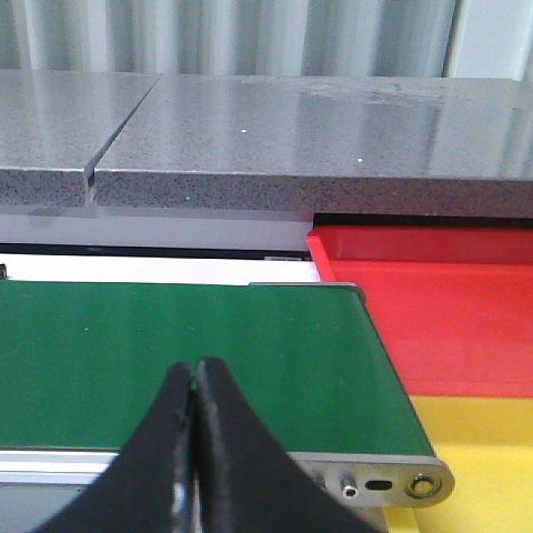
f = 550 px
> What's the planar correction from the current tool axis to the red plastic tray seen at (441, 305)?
Right by 8.4 inches, then down by 5.6 inches
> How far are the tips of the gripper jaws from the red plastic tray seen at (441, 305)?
16.7 inches
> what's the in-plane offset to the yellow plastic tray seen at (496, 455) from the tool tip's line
Right by 7.0 inches, then down by 6.2 inches
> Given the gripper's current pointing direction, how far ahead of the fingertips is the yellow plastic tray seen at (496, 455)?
6.6 inches
